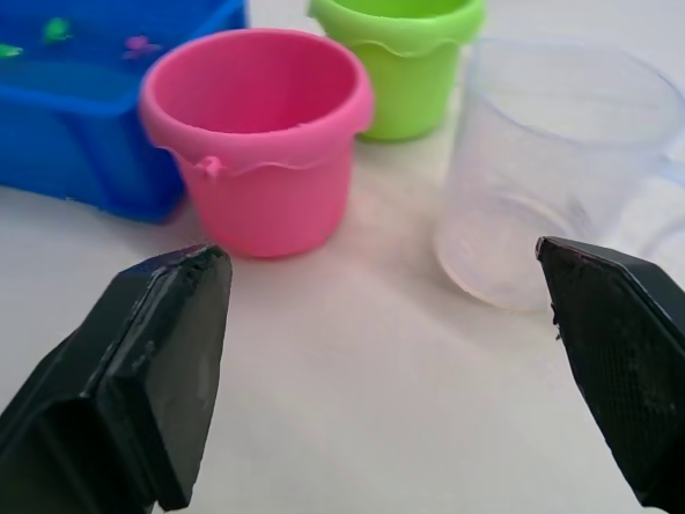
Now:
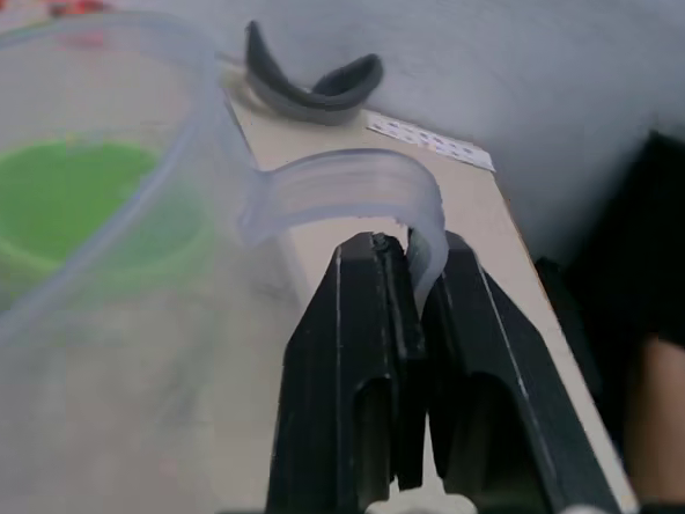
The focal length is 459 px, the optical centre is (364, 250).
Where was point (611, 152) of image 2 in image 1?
out of view
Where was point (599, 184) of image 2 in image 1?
out of view
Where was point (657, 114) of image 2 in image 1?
out of view
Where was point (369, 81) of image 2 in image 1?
out of view
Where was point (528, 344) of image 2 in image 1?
on the gripper
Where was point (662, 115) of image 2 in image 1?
out of view
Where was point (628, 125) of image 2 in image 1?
out of view
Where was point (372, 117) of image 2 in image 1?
out of view
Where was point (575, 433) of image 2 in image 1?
on the gripper
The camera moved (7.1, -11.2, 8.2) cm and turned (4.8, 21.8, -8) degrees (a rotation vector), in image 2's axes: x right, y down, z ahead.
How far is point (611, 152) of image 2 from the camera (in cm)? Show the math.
Same point in image 1: out of view, so can't triangulate
Estimated depth ≈ 82.7 cm
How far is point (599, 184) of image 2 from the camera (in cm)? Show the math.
Same point in image 1: out of view, so can't triangulate
Estimated depth ≈ 86.7 cm
